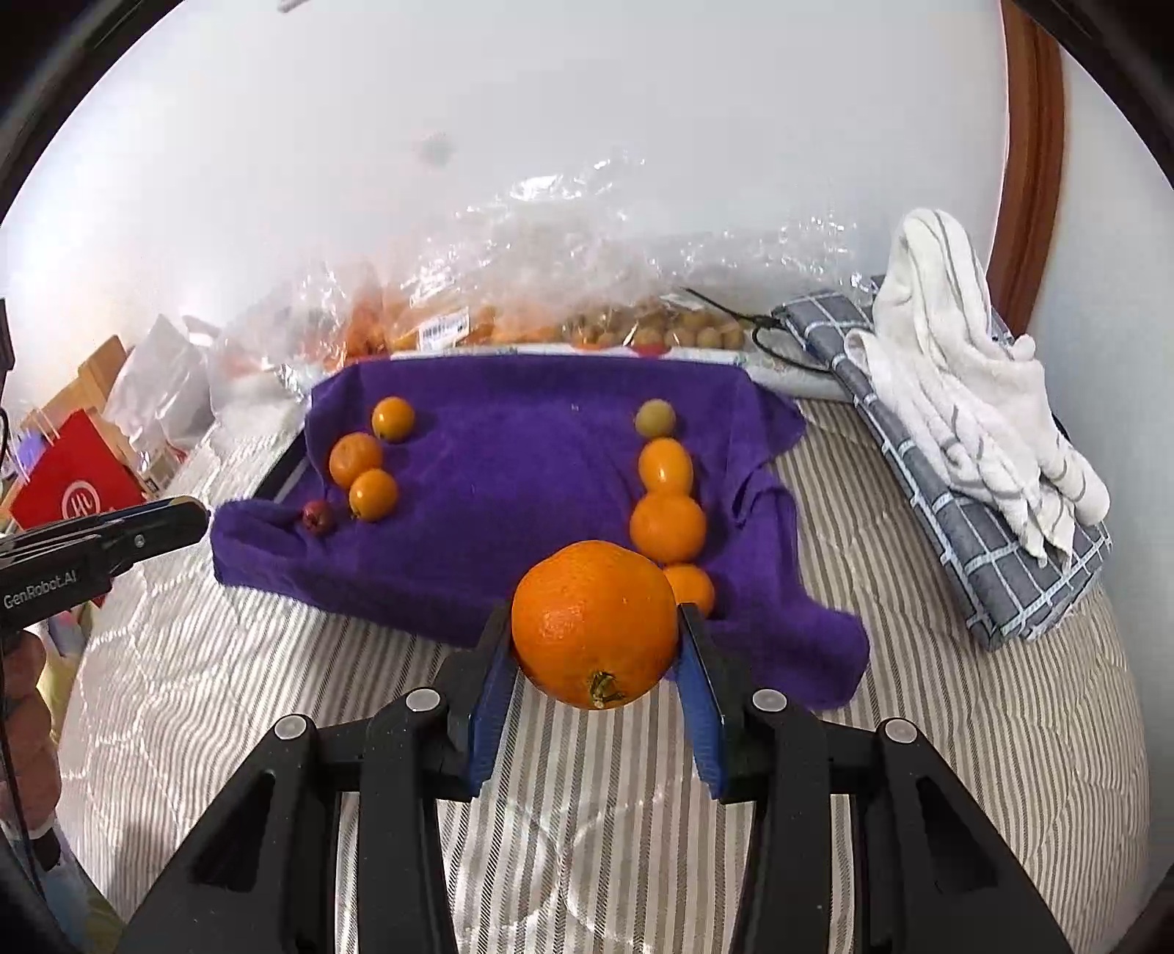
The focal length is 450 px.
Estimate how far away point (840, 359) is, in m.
0.28
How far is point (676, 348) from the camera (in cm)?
33.5
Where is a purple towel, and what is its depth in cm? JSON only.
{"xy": [515, 465], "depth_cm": 29.0}
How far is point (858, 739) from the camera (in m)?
0.07
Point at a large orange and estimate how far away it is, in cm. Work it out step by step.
Location: (593, 617)
Opposite edges: (594, 541), (594, 708)
Size in the image = 708 - 541 = 167 px
Physical size ~ 4.0 cm
Depth = focal length * physical size / size in the image = 450 * 4.0 / 167 = 10.8 cm
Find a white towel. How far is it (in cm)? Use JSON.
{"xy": [968, 395], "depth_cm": 20.6}
